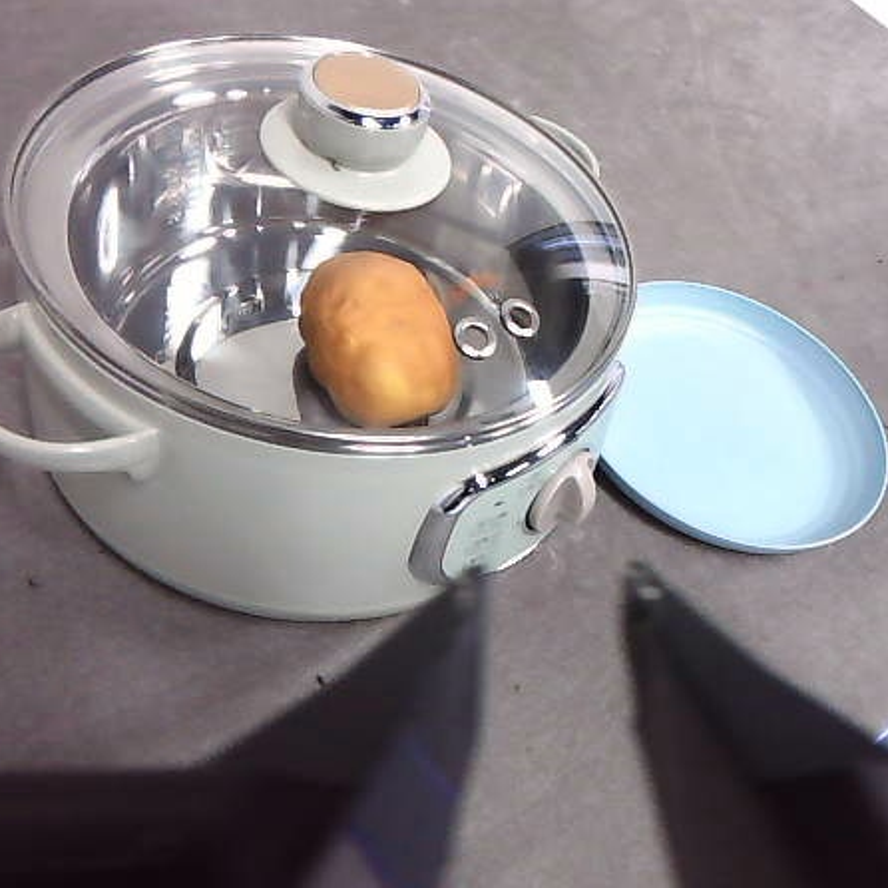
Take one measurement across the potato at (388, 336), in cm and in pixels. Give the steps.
Actual size ≈ 6.3 cm
Opposite edges: (304, 357), (449, 321)
Apparent size = √((449 - 304)² + (357 - 321)²) = 149 px
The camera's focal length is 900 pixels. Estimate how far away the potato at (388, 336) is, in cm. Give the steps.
Depth = focal length · actual size / apparent size = 900 · 6.3 / 149 = 38.1 cm
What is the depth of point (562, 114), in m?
0.728
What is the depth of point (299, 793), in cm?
6.3
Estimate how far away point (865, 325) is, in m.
0.650
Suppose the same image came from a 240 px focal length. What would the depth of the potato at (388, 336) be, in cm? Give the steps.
Depth = focal length · actual size / apparent size = 240 · 6.3 / 149 = 10.1 cm
